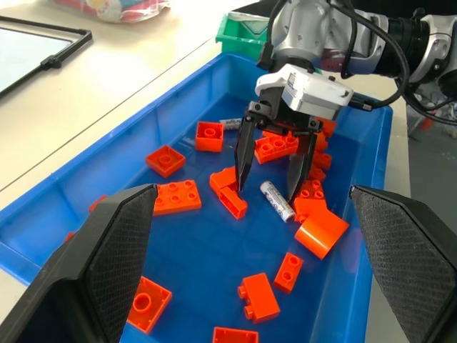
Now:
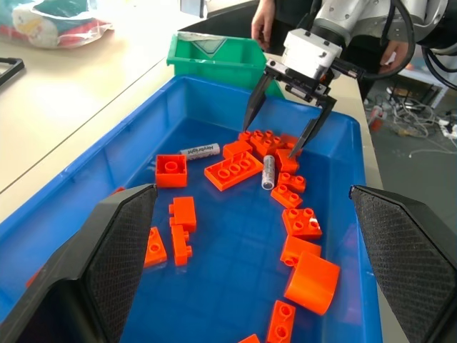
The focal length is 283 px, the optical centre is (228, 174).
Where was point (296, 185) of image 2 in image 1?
[322, 162]
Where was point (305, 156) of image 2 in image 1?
[335, 138]
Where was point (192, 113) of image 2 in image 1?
[234, 89]
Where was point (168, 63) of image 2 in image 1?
[217, 41]
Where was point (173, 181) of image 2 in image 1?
[210, 145]
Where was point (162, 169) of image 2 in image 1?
[202, 134]
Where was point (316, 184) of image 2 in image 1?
[342, 164]
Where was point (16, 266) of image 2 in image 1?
[84, 191]
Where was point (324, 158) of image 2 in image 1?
[354, 142]
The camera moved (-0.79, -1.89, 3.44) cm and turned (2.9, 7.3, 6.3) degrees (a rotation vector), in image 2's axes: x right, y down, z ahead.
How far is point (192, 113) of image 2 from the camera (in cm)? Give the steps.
In image 1: (234, 89)
Lens distortion: small
Corrected for the turn = (234, 89) rotated by (-2.9, -7.3, -6.3) degrees = (190, 106)
Disparity in y = 106 - 113 = -7 px, too small to triangulate
Depth by eye ≈ 38.2 cm
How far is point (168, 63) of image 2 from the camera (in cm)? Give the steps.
In image 1: (217, 41)
Lens distortion: small
Corrected for the turn = (217, 41) rotated by (-2.9, -7.3, -6.3) degrees = (167, 60)
Disparity in y = 60 - 63 = -3 px, too small to triangulate
Depth by eye ≈ 35.5 cm
